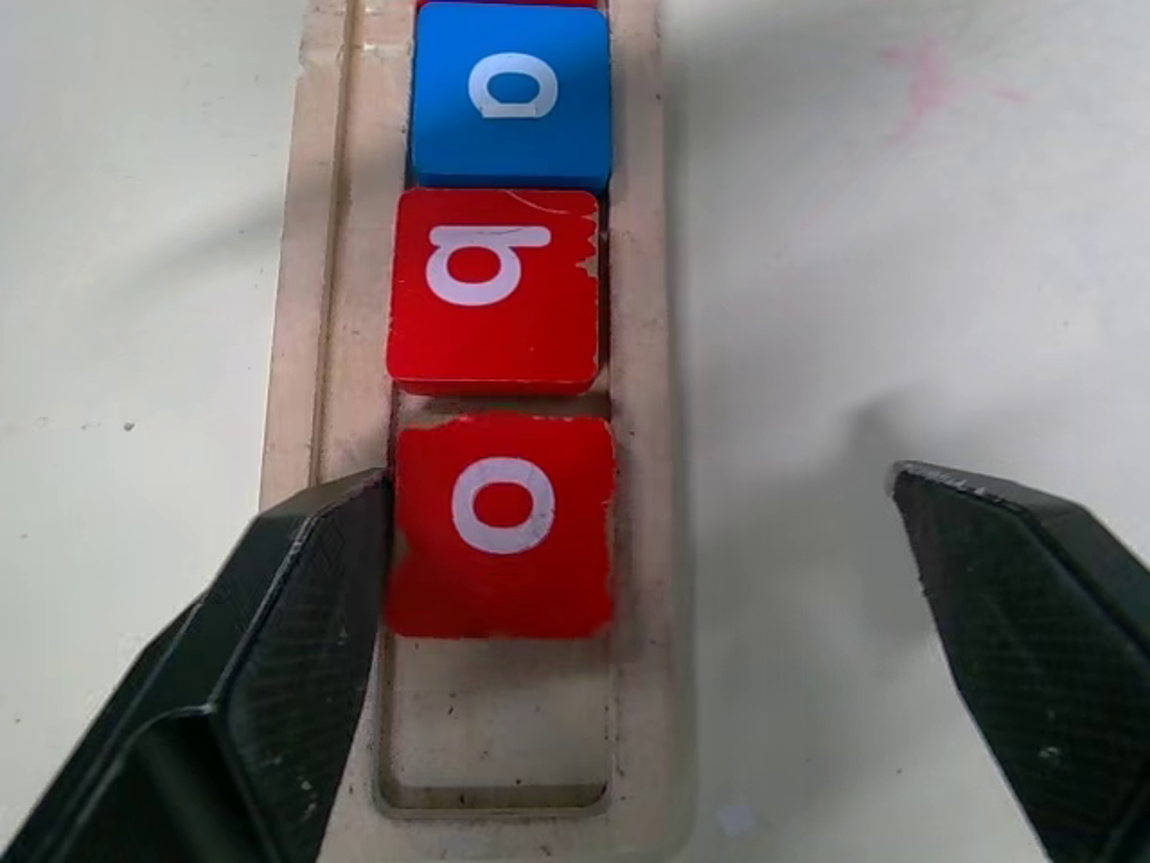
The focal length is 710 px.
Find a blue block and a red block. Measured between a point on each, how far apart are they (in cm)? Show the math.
Blue block: pixel (513, 80), depth ~ 11.6 cm
Red block: pixel (500, 493), depth ~ 10.1 cm
Difference in the image plane ~ 6.6 cm
Depth difference = 11.6 - 10.1 = 1.5 cm
Straight-line distance = sqrt(difference in the image plane**2 + depth difference**2) = sqrt(6.6**2 + 1.5**2) = 6.8 cm
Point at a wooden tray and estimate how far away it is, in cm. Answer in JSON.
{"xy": [500, 750], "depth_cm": 10.3}
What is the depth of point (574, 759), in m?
0.10
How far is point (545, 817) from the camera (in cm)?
10.1
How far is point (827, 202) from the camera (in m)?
0.13
